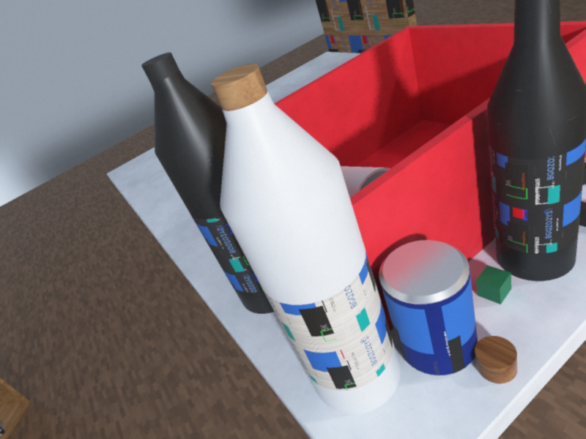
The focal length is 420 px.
Question: Measured from the camera, is the block at 494,284 farther than the can at 431,306? (Y/N)
Answer: Y

Question: What is the distance between the camera and the bottle at 304,246? Roughly is fine.
Answer: 269 mm

Question: Tell me if the cylinder at 496,359 is beyond 510 mm from the camera. (Y/N)
Answer: N

Question: How far does the camera sit from the surface at 137,284? Roughly is fine.
Answer: 2290 mm

Question: When you look at this picture and think about how far things are from the camera, which would you say is nearer, the surface at 505,263 or the surface at 264,135?
Answer: the surface at 264,135

